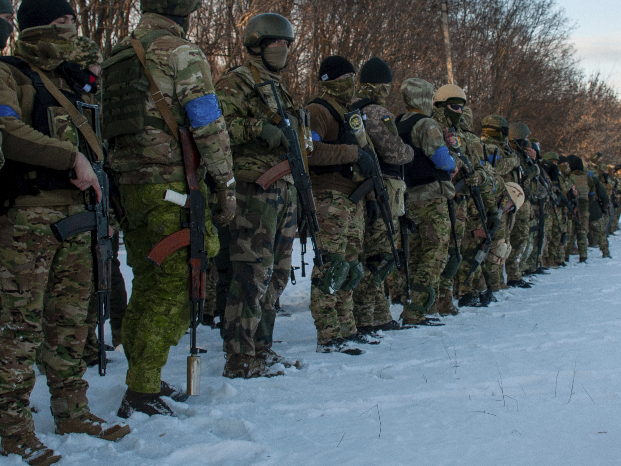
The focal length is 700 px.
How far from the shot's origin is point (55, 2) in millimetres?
3427

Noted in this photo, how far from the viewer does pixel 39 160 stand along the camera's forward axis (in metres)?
3.13

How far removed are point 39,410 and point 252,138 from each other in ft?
6.55

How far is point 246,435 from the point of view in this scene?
338cm

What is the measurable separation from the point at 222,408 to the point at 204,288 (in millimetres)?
637

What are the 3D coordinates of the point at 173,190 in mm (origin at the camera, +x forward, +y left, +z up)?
(3740, 721, 230)

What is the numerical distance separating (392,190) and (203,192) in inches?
99.7

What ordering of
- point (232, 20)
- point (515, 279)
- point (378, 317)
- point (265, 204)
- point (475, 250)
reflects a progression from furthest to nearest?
point (232, 20)
point (515, 279)
point (475, 250)
point (378, 317)
point (265, 204)

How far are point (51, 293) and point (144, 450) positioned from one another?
2.78 feet

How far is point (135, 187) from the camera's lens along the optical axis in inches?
150

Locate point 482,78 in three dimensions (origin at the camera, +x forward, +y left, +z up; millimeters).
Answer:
(29468, -7364, 6617)

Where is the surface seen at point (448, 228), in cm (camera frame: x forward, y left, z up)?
(663, -131, 5)

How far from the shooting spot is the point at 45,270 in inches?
127

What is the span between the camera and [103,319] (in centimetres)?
350

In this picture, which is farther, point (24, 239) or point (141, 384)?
point (141, 384)

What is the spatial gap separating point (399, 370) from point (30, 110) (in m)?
2.72

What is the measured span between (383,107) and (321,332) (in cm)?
198

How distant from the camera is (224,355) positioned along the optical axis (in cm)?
518

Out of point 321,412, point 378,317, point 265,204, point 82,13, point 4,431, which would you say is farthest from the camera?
point 82,13

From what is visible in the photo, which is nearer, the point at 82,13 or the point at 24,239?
the point at 24,239

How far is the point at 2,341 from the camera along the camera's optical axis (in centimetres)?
317

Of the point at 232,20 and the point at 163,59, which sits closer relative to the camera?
the point at 163,59

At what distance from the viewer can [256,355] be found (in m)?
4.61
